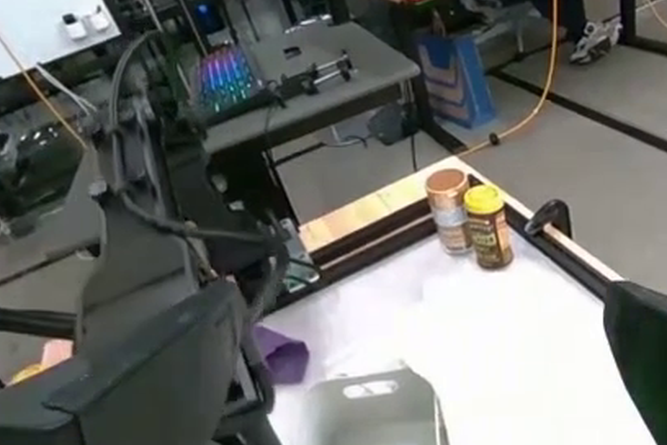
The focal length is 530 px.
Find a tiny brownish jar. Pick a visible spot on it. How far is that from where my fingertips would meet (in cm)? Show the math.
Where the fingertips would meet: pixel (429, 303), depth ~ 10.9 cm
Tiny brownish jar: pixel (486, 205), depth ~ 67.3 cm
Forward = object depth - fingertip depth = 67.3 - 10.9 = 56.4 cm
Right of the fingertips ~ 12.6 cm
Down from the fingertips ~ -2.7 cm
Distance = sqrt(forward**2 + right**2 + down**2) = sqrt(56.4**2 + 12.6**2 + (-2.7)**2) = 57.9 cm
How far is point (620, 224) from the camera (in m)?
2.01
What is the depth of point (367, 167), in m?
2.84
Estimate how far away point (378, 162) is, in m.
2.85
